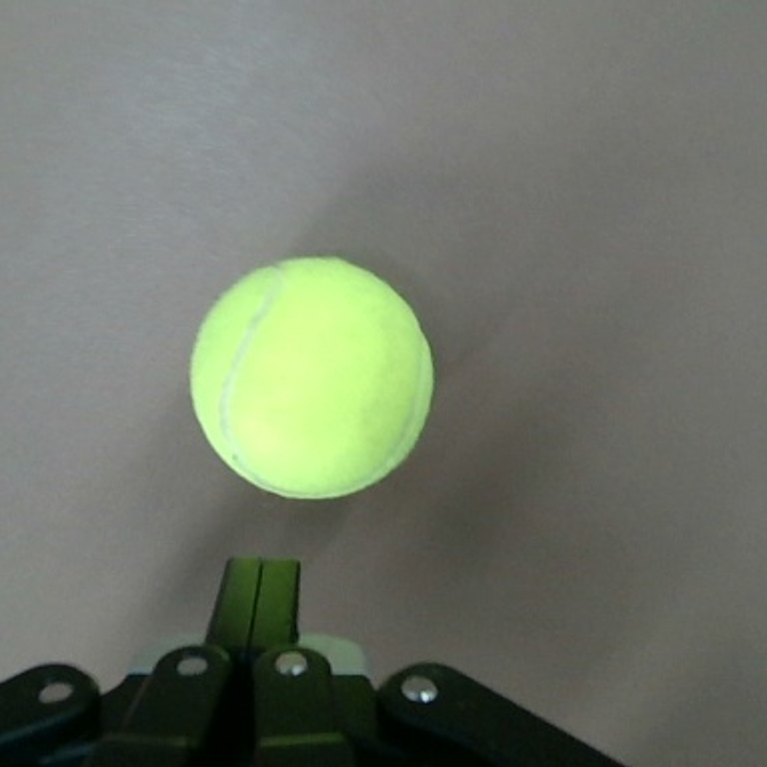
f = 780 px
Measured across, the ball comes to 2.3 in.
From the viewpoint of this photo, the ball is 6.7 in away.
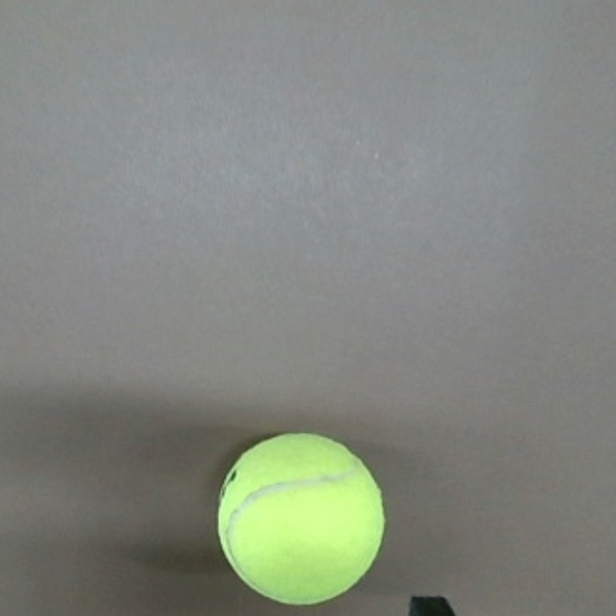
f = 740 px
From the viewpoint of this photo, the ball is 10.2 in away.
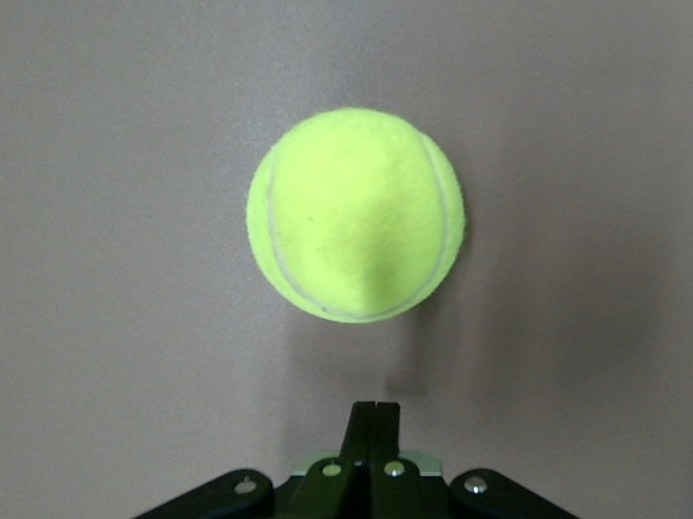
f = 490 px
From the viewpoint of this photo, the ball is 5.2 in away.
